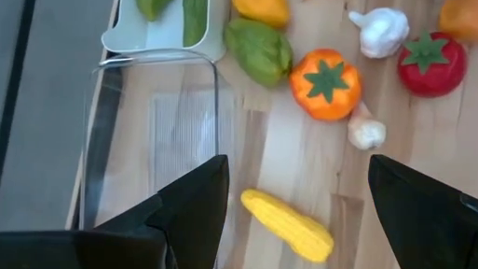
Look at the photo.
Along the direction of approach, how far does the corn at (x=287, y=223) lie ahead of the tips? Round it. 18 cm ahead.
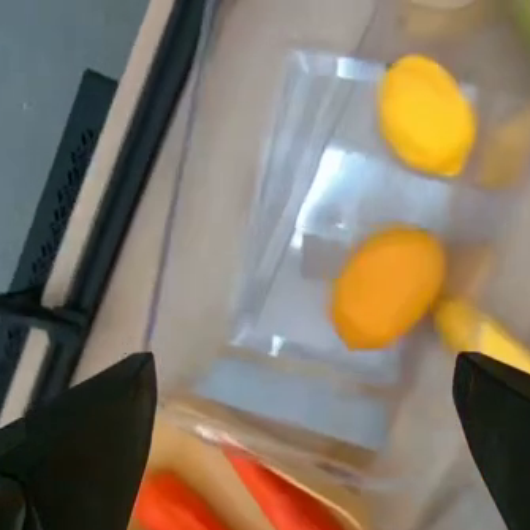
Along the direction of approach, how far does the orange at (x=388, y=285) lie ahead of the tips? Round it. 17 cm ahead.
